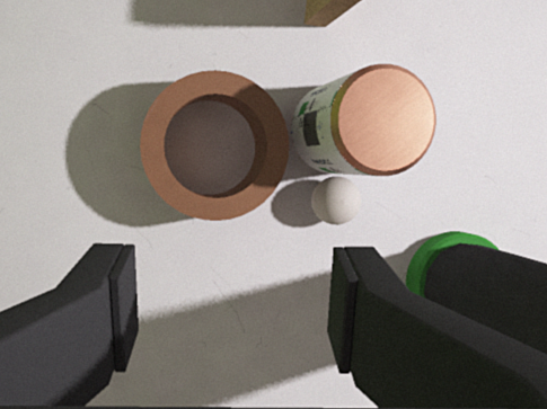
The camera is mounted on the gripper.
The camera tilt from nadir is 13 degrees.
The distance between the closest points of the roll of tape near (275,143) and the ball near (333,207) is 35 mm.
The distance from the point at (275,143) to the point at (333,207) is 70 mm.
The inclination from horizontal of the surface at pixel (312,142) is 90 degrees.
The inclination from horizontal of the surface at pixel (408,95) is 0 degrees.
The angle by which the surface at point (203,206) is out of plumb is 90 degrees.
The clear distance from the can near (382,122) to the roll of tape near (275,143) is 14 mm.
